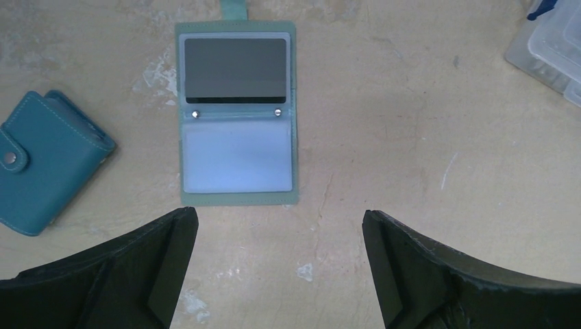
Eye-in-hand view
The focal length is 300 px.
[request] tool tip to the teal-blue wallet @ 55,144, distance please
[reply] ~21.5 centimeters
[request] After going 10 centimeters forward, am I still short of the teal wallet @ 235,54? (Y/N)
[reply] Y
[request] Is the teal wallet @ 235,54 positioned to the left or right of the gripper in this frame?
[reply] left
